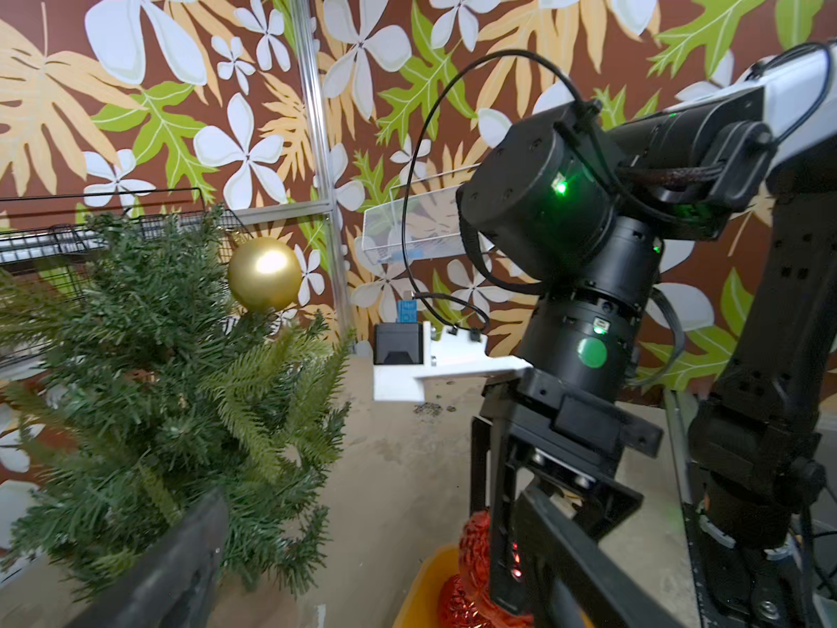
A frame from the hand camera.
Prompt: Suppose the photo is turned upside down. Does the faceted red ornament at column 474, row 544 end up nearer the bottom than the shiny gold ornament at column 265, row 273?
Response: no

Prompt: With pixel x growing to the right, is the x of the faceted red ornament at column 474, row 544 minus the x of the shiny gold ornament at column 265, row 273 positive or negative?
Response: positive

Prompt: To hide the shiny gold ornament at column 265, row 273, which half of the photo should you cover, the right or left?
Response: left

